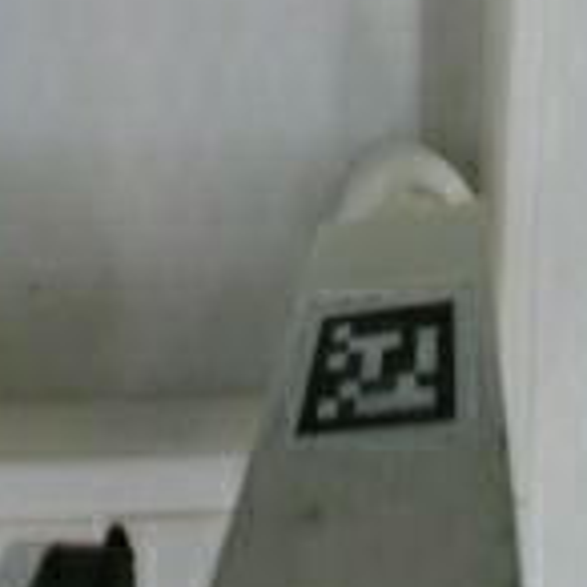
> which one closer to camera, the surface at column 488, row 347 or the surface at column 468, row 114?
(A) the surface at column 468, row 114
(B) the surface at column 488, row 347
B
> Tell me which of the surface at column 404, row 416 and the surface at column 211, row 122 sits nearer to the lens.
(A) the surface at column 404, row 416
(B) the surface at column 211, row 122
A
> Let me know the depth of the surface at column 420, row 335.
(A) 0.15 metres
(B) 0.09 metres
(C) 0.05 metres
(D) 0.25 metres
B
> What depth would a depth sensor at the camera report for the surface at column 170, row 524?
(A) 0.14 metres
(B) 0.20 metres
A
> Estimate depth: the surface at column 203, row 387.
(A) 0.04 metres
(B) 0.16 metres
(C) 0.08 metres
B
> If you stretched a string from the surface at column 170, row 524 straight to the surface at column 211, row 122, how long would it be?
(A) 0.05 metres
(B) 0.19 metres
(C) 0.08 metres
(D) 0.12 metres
A
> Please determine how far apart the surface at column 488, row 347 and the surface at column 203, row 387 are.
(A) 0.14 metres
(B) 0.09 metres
B
